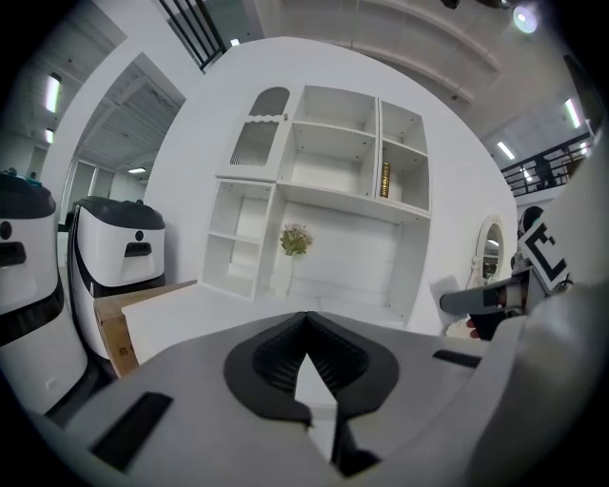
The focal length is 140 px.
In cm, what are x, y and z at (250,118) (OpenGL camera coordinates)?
(-26.8, 61.2, -54.0)

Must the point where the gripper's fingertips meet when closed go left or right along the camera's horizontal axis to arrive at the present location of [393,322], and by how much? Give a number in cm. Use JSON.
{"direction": "right", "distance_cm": 38.8}

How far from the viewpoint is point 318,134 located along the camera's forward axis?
23.62 inches

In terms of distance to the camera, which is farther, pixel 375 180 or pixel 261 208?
pixel 261 208

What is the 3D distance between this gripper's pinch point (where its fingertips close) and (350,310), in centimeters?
62.5

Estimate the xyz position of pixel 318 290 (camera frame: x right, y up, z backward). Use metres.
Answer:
(0.069, -0.259, -0.779)

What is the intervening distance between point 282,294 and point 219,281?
0.32m

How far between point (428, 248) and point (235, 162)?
0.93 metres

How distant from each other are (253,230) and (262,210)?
0.13 meters

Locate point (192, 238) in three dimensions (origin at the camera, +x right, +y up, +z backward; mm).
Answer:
(-755, 41, -815)

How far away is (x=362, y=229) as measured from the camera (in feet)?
2.53

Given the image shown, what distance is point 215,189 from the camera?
1.841ft

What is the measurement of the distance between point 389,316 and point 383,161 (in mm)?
814

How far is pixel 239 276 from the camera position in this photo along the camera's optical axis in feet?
2.59

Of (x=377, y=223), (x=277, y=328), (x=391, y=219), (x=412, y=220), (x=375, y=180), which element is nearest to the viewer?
(x=277, y=328)

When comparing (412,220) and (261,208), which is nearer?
(412,220)

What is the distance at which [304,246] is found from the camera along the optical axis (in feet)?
2.26

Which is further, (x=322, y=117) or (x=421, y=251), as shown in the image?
(x=322, y=117)

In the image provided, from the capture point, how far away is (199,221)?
811 mm

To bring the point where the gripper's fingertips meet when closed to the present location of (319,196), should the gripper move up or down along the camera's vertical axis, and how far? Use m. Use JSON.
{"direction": "up", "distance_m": 0.265}

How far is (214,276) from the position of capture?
65.7 centimetres

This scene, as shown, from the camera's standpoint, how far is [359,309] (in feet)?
2.17

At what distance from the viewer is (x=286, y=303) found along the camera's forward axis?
0.62 metres

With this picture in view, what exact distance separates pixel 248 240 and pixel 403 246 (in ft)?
2.56

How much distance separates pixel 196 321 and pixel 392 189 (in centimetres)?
108.5

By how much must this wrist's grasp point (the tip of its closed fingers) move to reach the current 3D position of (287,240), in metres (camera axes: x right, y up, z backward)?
(-0.090, 0.072, -0.531)

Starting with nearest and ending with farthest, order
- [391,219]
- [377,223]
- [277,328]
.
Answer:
[277,328] → [391,219] → [377,223]
